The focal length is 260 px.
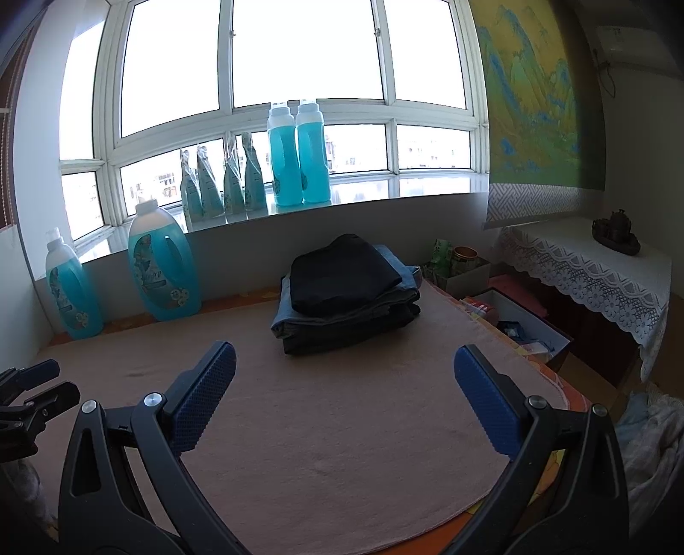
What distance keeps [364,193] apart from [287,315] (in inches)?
19.33

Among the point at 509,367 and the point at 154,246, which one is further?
the point at 154,246

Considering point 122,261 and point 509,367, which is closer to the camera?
point 509,367

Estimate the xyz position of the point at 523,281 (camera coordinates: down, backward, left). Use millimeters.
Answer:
(40, -823, -676)

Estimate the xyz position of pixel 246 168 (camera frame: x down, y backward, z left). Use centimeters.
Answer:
(-28.0, -65.4, 26.4)

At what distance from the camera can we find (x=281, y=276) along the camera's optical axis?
2.160ft

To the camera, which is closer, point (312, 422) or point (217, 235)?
point (312, 422)

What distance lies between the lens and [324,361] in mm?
397

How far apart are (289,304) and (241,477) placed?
0.968 feet

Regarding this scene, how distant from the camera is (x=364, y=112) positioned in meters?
1.25

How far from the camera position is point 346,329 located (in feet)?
1.40

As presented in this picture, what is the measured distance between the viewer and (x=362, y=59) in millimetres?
1158

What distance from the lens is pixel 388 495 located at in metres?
0.19

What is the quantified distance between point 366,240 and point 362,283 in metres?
0.28

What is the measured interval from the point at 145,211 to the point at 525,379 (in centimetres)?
76.7

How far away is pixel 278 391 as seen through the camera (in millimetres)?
341

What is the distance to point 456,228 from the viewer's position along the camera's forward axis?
0.77 meters

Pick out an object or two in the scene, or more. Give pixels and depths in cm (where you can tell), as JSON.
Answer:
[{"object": "lace-covered side table", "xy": [599, 273]}, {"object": "blanket", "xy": [342, 427], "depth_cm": 28.2}]
